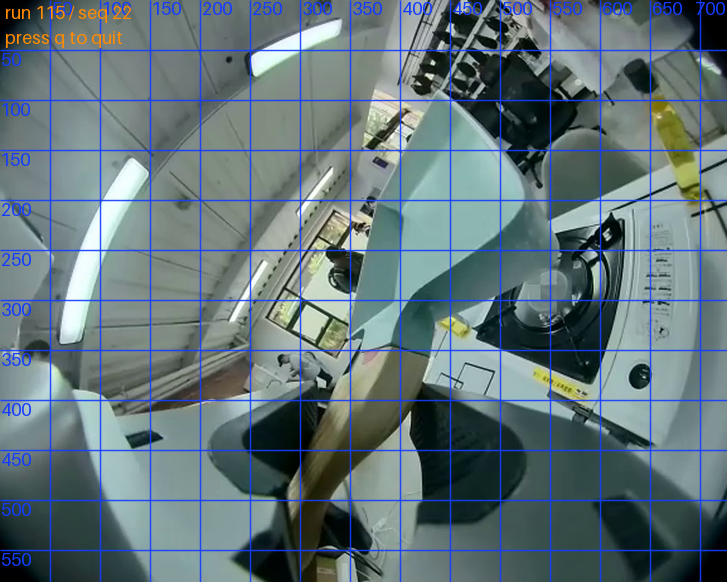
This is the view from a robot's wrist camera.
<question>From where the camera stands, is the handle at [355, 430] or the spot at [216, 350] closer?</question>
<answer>the handle at [355, 430]</answer>
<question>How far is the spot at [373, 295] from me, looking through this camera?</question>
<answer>0.17 m</answer>
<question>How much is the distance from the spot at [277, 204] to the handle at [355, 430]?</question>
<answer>3.43 m</answer>
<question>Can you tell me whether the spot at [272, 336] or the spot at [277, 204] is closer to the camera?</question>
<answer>the spot at [277, 204]</answer>
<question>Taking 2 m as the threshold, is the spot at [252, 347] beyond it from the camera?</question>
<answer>yes</answer>
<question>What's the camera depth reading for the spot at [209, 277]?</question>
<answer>2.32 m</answer>
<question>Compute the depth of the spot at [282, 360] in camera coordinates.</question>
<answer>3.89 m</answer>
